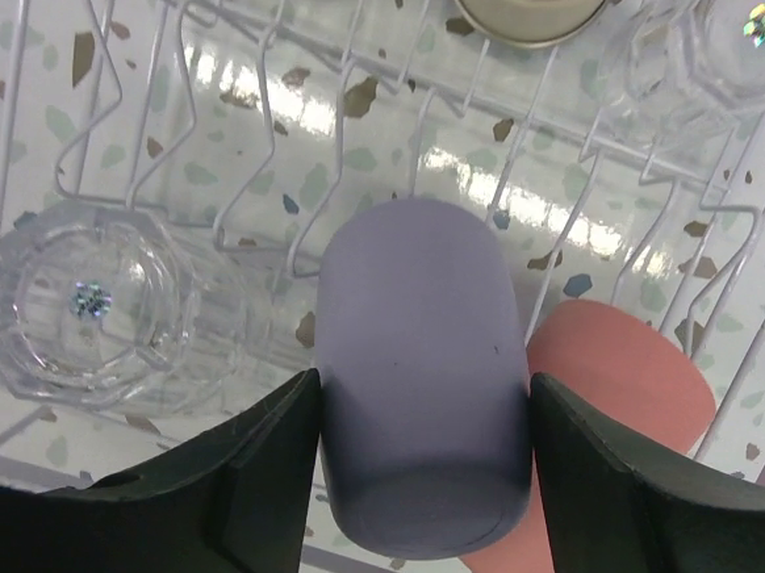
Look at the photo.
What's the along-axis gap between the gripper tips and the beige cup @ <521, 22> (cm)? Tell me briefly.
14.7cm forward.
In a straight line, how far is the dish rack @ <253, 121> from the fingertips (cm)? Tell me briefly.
18.4cm away.
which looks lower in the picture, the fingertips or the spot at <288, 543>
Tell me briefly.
The spot at <288, 543> is lower in the picture.
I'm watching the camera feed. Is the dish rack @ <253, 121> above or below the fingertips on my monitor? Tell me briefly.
In the photo, the dish rack @ <253, 121> is above the fingertips.
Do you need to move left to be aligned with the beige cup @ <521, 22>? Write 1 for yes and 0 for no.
0
